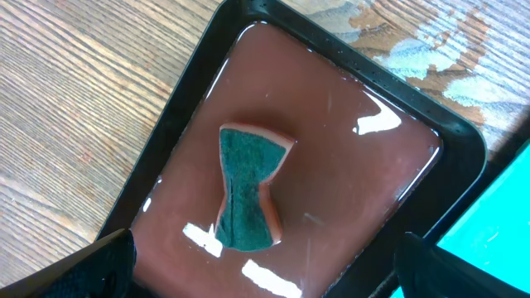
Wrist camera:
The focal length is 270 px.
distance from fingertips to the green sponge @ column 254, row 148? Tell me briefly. I estimate 10.0 cm.
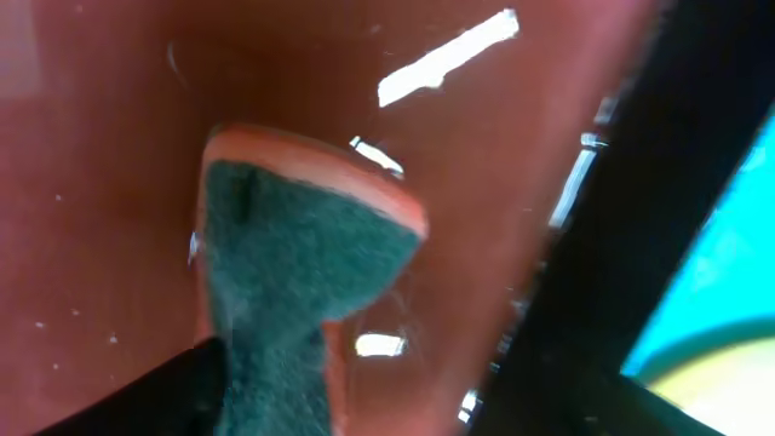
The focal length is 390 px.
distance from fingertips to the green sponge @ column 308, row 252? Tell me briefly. I estimate 3.4 cm.
